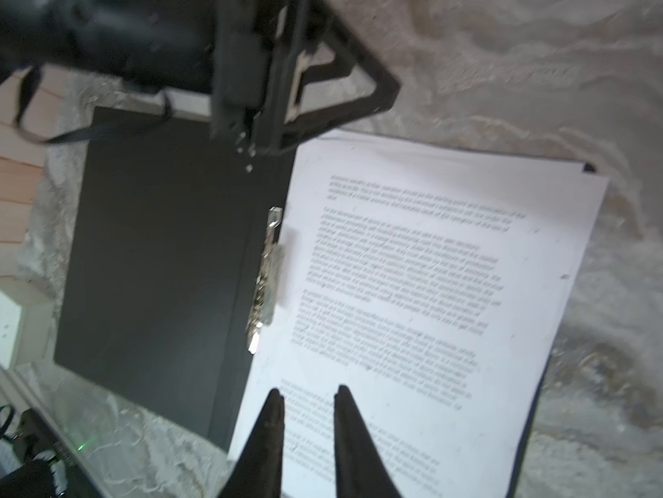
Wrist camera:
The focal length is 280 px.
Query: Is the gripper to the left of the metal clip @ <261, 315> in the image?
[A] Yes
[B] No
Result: [B] No
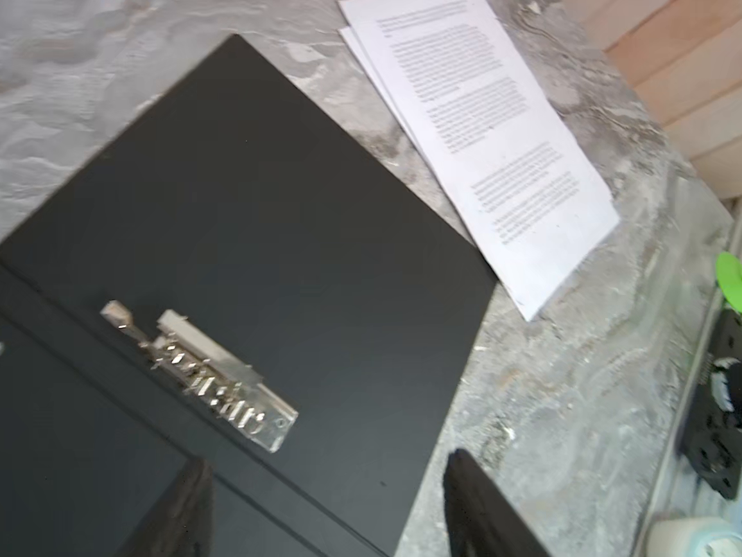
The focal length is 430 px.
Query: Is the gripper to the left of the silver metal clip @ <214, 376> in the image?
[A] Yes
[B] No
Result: [B] No
